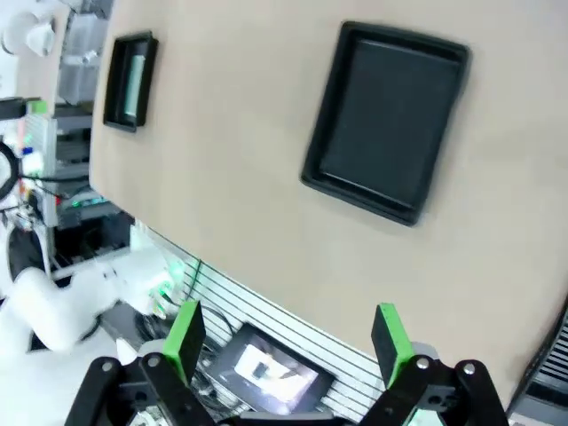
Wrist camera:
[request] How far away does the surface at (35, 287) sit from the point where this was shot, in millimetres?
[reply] ~542mm.
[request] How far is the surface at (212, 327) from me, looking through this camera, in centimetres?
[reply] ~75.7cm.
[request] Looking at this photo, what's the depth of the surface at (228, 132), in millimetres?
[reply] ~435mm.
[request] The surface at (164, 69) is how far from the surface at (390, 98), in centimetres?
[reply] ~38.6cm.
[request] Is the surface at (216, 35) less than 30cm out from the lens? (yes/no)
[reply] No.
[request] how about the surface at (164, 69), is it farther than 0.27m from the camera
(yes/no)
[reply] Yes.
